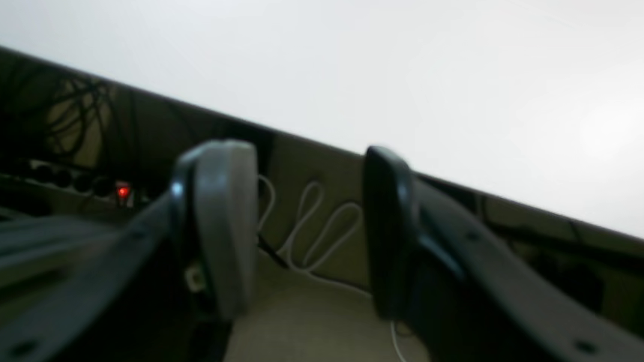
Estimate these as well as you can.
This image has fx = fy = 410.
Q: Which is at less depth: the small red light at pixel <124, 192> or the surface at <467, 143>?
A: The surface at <467, 143>.
